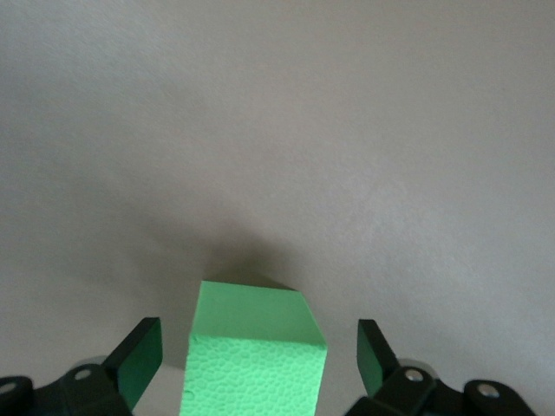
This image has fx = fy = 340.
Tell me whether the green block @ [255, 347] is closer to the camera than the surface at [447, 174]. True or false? true
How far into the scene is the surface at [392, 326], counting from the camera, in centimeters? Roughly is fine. Roughly 21 centimeters from the viewpoint.
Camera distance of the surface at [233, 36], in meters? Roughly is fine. Somewhere near 0.18 meters.
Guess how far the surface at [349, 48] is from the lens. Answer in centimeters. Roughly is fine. 19 centimeters.
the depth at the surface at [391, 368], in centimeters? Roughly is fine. 11 centimeters or so.
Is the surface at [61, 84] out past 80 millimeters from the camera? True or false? true
